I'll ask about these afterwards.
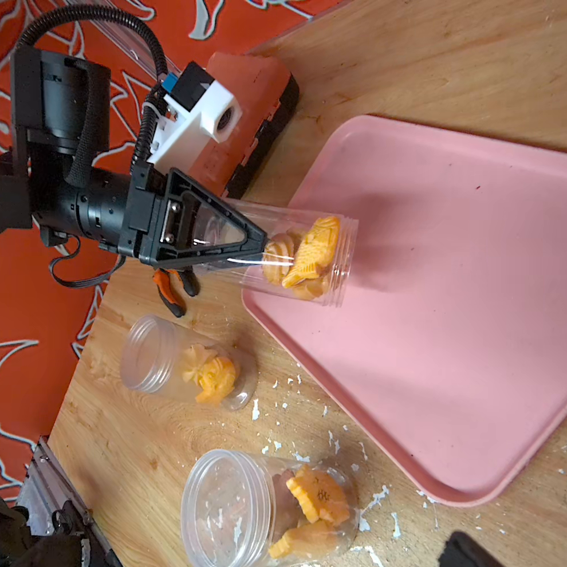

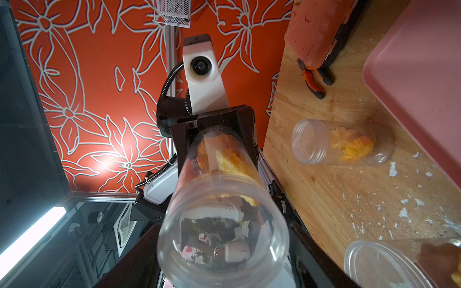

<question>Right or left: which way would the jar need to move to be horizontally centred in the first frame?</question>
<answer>right</answer>
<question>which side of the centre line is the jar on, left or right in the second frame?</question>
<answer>right</answer>
